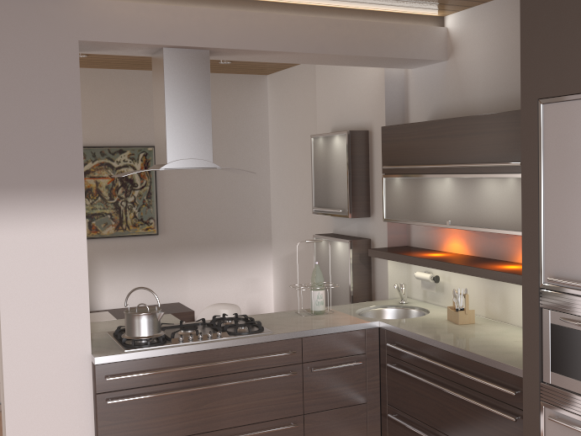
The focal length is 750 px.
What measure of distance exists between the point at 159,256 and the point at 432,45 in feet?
11.3

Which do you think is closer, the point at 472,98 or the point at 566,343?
the point at 566,343

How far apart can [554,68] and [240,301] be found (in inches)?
188

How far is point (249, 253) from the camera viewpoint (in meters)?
7.18

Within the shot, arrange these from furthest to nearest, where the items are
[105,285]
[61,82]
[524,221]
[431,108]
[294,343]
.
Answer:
[105,285], [431,108], [294,343], [61,82], [524,221]

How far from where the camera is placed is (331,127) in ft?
18.5

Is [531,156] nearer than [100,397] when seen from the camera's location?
Yes

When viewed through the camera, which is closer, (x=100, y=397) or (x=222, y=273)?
(x=100, y=397)

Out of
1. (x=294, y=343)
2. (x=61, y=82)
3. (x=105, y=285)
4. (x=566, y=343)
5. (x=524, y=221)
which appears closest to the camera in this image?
(x=566, y=343)

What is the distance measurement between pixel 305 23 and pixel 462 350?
1940mm

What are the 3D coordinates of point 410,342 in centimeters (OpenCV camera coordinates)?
(65, 67, 399)

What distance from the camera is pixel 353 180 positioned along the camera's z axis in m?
5.09

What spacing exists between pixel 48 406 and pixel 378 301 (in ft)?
7.14

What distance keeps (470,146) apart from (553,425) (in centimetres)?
149

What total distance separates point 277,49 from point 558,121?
1.72 m

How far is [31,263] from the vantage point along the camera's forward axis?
11.8 ft

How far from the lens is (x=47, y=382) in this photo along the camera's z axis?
12.0 feet

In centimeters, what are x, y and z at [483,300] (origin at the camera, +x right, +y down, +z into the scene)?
(112, 48, 429)

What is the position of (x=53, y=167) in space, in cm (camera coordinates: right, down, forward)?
(-113, -24, 362)

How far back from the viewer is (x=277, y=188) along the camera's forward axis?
7079 millimetres

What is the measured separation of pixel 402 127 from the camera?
4417mm

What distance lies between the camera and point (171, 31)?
381 centimetres

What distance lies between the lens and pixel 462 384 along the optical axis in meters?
3.58
